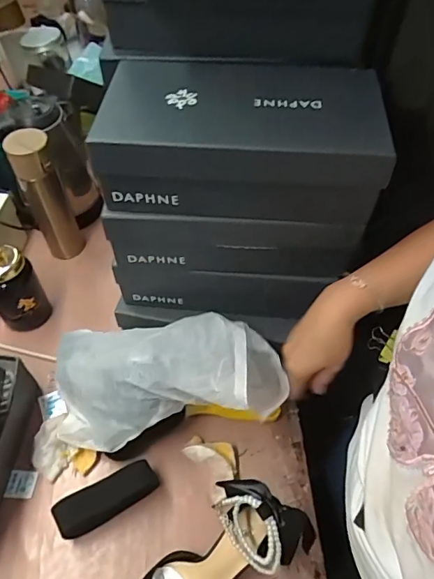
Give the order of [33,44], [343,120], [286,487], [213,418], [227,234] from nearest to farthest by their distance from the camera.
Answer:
[343,120]
[227,234]
[286,487]
[213,418]
[33,44]

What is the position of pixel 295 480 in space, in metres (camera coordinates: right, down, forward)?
(0.106, 0.258, 0.611)

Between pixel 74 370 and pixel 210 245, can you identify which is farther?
pixel 74 370

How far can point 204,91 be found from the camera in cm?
49.1

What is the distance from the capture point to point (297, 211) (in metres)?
0.49

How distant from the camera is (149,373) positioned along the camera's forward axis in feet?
1.75

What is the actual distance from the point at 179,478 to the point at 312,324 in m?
0.29

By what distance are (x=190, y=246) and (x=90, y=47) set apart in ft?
2.48

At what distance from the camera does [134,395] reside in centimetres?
53.7

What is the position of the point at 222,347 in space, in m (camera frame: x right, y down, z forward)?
(0.007, 0.068, 0.531)

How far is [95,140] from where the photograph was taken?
44.2 centimetres

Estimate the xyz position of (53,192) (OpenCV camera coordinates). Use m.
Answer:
(-0.268, -0.160, 0.741)

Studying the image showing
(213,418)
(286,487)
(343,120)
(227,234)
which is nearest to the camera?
(343,120)

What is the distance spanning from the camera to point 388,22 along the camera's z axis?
0.62m

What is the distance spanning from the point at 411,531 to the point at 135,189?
0.40 meters

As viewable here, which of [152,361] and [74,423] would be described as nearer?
[152,361]

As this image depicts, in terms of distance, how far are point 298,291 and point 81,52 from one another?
0.84m

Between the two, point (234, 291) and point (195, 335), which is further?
point (234, 291)

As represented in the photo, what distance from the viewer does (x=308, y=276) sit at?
57.7 centimetres

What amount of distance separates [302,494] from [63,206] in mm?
592

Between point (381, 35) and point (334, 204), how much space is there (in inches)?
12.41

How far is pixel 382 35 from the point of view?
0.62 metres

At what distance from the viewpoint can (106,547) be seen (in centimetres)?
57.2
